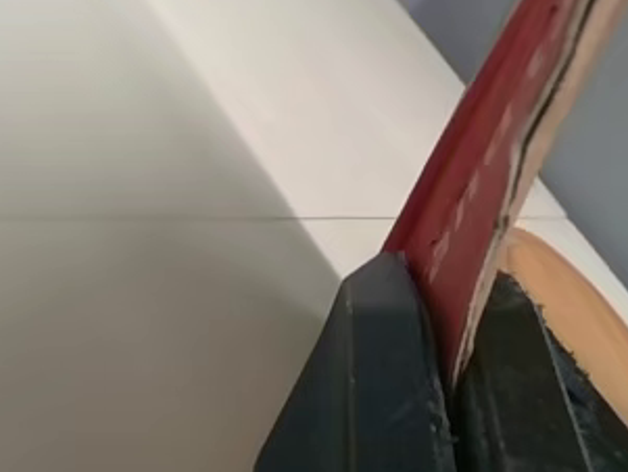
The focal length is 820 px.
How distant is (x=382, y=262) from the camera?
0.275 feet

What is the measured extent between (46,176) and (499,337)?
228 millimetres

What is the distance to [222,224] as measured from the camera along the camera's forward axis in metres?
0.327

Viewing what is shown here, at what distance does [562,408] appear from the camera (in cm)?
6.5

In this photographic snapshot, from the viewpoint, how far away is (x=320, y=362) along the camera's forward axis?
0.071m

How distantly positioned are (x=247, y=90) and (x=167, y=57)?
5.3cm

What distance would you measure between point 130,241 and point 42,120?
5.5 centimetres

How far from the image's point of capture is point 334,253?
0.376 metres

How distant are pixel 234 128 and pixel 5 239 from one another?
169mm

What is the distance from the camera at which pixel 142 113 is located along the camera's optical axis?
1.124 ft

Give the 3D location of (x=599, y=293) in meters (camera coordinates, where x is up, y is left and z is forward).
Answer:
(-0.050, -0.247, 0.702)

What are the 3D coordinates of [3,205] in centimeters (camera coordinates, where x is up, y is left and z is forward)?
(0.9, 9.3, 24.9)

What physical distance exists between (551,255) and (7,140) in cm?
49.1

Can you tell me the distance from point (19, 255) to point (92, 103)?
0.324 feet

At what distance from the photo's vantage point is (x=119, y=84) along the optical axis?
0.345 meters

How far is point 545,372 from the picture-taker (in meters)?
0.068

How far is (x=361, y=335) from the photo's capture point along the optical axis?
7.1 cm

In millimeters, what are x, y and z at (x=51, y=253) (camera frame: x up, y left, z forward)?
(-5, 79, 249)
